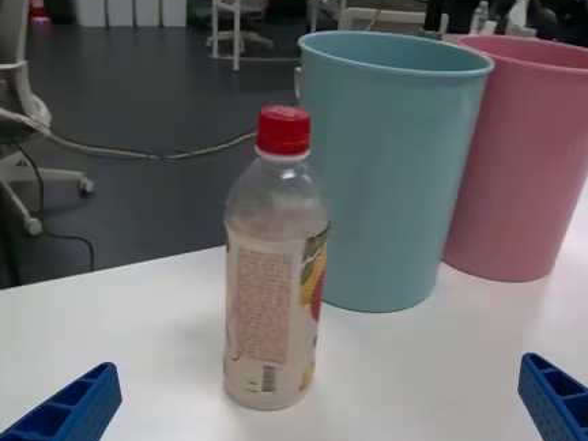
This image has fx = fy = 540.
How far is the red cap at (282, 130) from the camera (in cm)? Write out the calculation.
Actual size ≈ 2.9 cm
Edge pixels: (259, 128), (309, 133)
Size in the image = sqrt((309 - 259)^2 + (133 - 128)^2) = 50 px
Distance from the camera = focal length * actual size / size in the image = 540 * 2.9 / 50 = 31.3 cm
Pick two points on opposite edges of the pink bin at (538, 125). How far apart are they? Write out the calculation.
Actual size ≈ 26.3 cm
Edge pixels: (519, 281), (545, 43)
Size in the image = sqrt((545 - 519)^2 + (281 - 43)^2) = 239 px
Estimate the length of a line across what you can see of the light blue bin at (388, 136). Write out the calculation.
Actual size ≈ 26.6 cm
Edge pixels: (396, 34), (396, 309)
Size in the image = 309 - 34 = 275 px
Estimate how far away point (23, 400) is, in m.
0.364
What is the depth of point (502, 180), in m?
0.506
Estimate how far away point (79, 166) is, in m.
2.666
